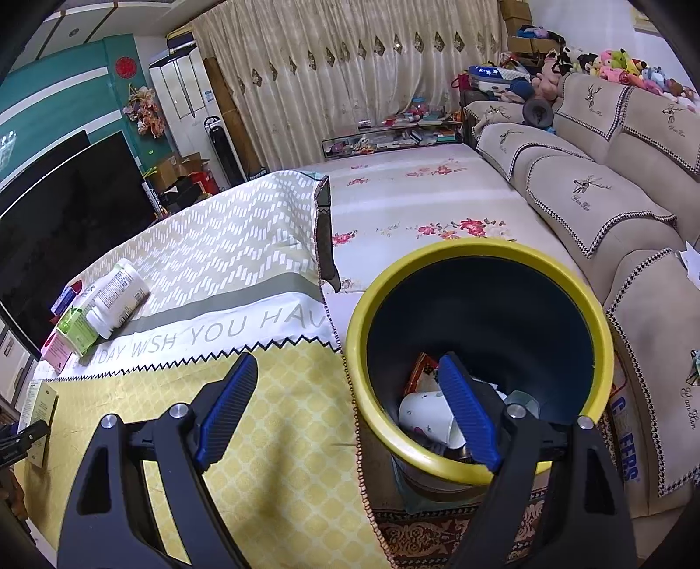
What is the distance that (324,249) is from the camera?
504 millimetres

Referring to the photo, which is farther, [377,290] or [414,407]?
[414,407]

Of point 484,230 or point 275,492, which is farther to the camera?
point 484,230

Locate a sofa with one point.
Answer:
(613, 197)

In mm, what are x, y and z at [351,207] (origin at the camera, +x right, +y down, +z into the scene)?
(14, -432, 1442)

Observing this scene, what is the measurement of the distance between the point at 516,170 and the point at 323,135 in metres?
2.004

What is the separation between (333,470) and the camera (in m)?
0.111

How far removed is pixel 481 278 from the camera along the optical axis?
0.275 meters

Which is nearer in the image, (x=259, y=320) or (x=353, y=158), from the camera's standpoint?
(x=259, y=320)

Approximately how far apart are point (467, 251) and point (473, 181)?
1418 mm

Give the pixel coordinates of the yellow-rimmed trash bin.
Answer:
(603, 350)

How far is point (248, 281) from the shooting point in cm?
22.9

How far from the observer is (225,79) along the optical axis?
6.422 ft

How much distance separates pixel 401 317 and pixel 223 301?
181 mm

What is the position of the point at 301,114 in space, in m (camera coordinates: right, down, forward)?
(-0.481, -1.744, 2.316)

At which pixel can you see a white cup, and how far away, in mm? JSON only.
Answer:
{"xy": [426, 415], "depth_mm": 282}

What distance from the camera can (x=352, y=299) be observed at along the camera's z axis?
3.030 ft

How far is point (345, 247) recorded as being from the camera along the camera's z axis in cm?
116.5

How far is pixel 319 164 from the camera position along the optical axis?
7.509 feet

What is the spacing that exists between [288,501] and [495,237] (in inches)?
45.23

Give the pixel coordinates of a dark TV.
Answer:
(65, 205)
